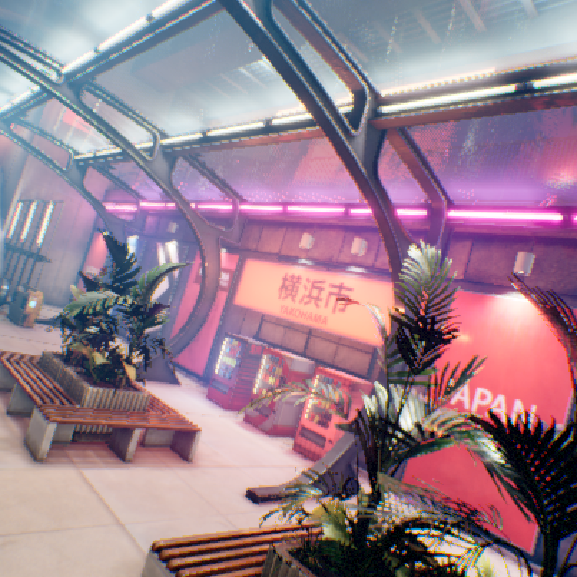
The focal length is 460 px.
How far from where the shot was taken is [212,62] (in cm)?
2212

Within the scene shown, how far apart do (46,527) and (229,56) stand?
2111 centimetres

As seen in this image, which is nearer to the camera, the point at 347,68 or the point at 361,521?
the point at 361,521

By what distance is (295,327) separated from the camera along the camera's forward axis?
1326 centimetres

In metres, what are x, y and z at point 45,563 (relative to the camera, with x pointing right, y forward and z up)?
(-2.30, 4.23, -2.59)

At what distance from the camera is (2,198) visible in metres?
24.1

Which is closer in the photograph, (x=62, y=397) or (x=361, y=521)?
(x=361, y=521)

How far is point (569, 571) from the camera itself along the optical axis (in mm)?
7693

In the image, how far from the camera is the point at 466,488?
8.92 m

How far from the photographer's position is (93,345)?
8.47 meters

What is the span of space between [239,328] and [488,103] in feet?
34.2

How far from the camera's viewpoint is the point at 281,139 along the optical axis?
9389 millimetres

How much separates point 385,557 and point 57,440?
5.48m

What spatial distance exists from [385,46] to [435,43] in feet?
7.50

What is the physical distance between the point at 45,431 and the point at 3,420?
1.57 m

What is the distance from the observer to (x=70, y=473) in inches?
243

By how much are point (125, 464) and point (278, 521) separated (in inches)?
98.5

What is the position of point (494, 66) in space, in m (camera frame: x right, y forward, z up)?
(7.43, 16.90, 8.03)

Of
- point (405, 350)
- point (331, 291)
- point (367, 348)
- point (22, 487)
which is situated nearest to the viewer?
point (405, 350)

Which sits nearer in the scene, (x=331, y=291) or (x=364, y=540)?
(x=364, y=540)

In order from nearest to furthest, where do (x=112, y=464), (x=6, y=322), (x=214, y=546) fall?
(x=214, y=546) → (x=112, y=464) → (x=6, y=322)

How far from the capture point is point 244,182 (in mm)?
33820

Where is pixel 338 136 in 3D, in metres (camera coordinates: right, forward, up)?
(0.76, 7.16, 2.36)
